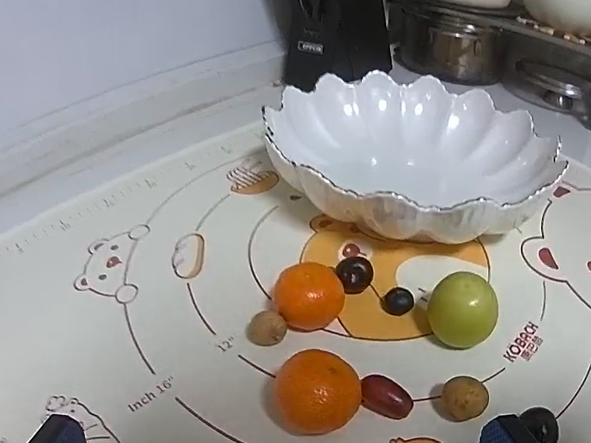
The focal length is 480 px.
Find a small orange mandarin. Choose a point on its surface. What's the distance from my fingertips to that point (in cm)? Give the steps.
Where the fingertips would meet: pixel (281, 407), depth: about 13.1 cm
Small orange mandarin: pixel (308, 295), depth: about 30.1 cm
Ahead = object depth - fingertip depth = 30.1 - 13.1 = 17.0 cm
Right of the fingertips: about 1.7 cm
Down from the fingertips: about -2.6 cm
Total distance = sqrt(ahead^2 + right^2 + down^2) = sqrt(17.0^2 + 1.7^2 + (-2.6)^2) = 17.3 cm
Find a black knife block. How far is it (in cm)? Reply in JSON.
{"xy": [339, 15], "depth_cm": 56.1}
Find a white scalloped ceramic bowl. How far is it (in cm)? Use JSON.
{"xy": [409, 147], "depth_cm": 50.0}
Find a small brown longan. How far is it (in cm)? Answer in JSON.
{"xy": [267, 328], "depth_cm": 29.9}
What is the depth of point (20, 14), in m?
0.39
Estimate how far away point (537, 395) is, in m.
0.27
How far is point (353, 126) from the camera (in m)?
0.50
